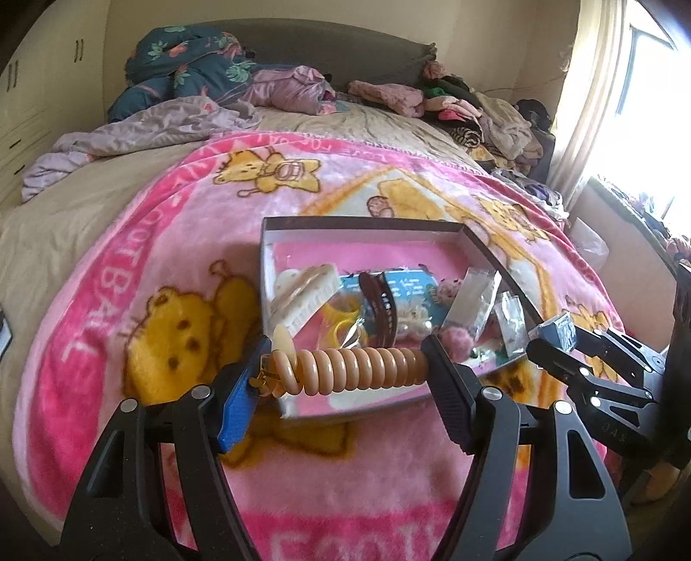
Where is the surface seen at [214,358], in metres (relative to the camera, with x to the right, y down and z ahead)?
(-0.110, 0.070, 0.198)

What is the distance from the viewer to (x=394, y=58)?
144.4 centimetres

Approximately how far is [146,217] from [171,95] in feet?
2.946

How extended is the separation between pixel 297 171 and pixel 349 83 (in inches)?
61.47

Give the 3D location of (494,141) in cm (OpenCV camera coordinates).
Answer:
(99.4, -89.0, 140.2)

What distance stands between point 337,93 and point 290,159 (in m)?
1.426

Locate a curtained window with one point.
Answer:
(613,86)

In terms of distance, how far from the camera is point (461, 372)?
0.086 m

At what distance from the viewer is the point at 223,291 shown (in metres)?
0.250

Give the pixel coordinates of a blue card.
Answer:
[410,289]

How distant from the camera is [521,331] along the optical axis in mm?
259

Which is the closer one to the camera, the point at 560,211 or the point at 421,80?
the point at 560,211

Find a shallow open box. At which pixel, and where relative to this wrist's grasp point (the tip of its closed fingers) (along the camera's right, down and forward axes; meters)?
(367, 225), offset (0.030, -0.100, 0.213)

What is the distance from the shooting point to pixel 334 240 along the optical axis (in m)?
0.338

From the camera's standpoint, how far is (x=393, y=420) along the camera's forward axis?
19.6 cm

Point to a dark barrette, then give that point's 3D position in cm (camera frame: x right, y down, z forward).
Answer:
(382, 307), at (3.5, 2.9, 24.2)

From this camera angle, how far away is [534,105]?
1.388m

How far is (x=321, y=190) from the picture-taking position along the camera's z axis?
44.1cm

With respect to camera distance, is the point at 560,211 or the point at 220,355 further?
the point at 560,211

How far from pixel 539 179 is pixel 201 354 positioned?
2.119 meters

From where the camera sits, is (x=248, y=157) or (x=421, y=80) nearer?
(x=248, y=157)

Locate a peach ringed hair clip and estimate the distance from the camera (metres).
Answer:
[354, 369], 0.098 metres

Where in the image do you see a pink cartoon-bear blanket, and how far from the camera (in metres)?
[173, 268], 0.259 metres
